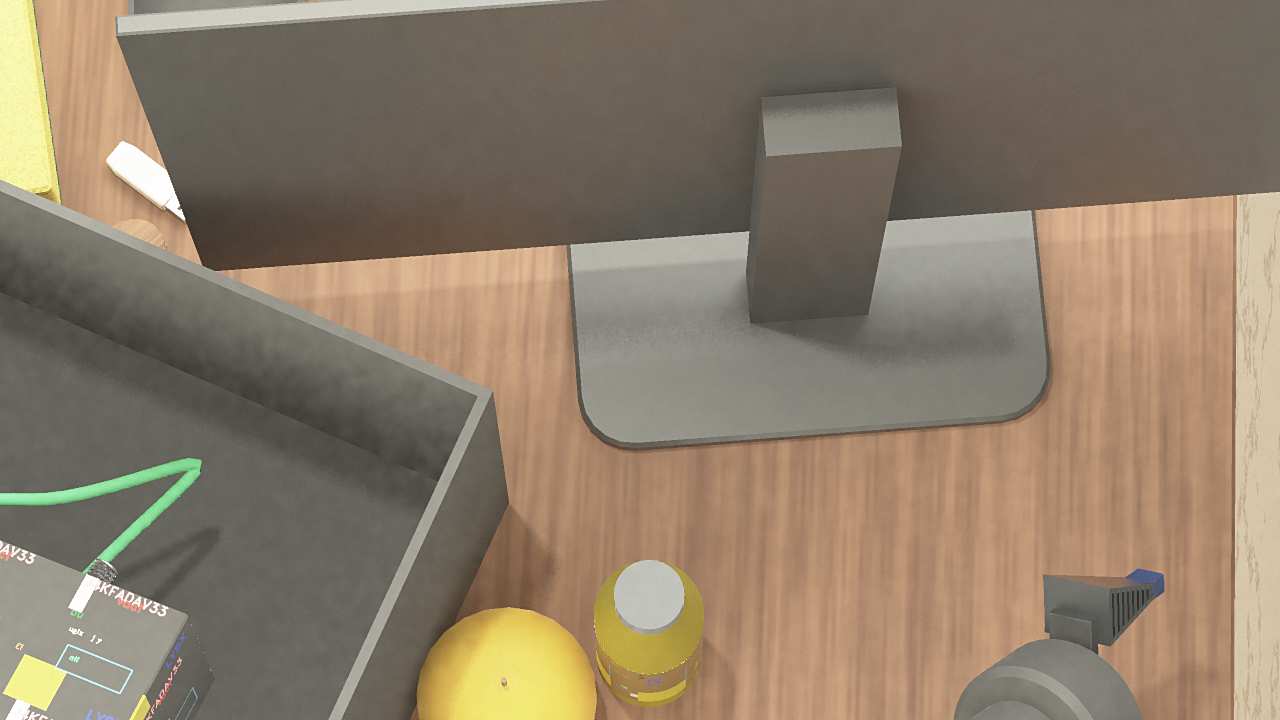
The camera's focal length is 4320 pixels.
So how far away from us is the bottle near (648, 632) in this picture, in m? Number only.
1.84
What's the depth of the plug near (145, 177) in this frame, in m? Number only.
2.02
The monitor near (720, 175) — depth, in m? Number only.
1.86
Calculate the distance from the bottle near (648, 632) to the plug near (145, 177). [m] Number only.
0.36
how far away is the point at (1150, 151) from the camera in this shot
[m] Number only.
1.88
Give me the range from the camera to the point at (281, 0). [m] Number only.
2.05
